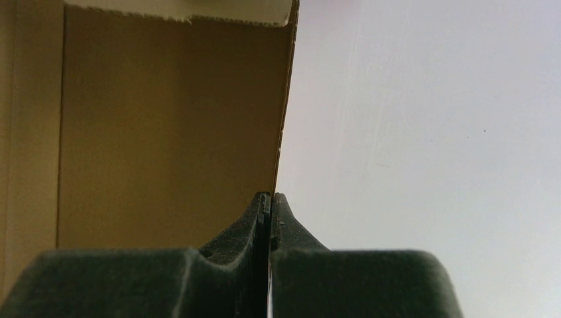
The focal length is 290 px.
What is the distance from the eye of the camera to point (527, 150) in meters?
0.521

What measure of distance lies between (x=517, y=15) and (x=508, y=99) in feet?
0.457

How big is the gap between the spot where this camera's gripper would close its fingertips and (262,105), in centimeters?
5.0

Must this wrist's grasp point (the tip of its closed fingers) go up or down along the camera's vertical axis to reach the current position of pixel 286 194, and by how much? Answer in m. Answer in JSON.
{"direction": "down", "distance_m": 0.049}

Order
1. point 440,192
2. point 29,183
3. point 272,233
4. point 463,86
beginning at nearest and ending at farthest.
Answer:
point 272,233 → point 29,183 → point 463,86 → point 440,192

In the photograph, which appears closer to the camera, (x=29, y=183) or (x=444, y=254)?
(x=29, y=183)

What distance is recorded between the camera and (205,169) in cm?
16.3

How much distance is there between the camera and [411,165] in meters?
0.543

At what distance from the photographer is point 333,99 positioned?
1.753 feet

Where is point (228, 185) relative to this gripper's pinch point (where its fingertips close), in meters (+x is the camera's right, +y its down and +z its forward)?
(-0.025, -0.005, 0.012)

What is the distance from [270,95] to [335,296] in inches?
5.40

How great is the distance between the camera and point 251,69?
15.7 cm

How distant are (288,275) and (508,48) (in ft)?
2.107

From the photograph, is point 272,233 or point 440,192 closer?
point 272,233

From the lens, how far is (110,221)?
17.1cm

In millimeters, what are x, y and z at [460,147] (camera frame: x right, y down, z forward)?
(330, -24, 529)

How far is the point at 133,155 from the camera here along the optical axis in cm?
16.7

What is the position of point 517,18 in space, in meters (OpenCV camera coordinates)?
(0.402, -0.242, 0.486)

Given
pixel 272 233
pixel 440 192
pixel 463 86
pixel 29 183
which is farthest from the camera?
pixel 440 192

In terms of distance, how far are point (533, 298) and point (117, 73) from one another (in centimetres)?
79.9

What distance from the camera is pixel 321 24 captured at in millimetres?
512

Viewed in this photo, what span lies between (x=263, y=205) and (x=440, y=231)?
1.828 feet

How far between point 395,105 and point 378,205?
0.194 m

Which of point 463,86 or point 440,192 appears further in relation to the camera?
point 440,192

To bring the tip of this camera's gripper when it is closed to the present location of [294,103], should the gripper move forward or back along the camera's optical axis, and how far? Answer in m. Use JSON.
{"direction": "forward", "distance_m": 0.393}

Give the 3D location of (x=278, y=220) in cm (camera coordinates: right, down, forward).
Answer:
(-0.1, 2.1, 10.0)

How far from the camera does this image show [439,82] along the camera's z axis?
513 millimetres
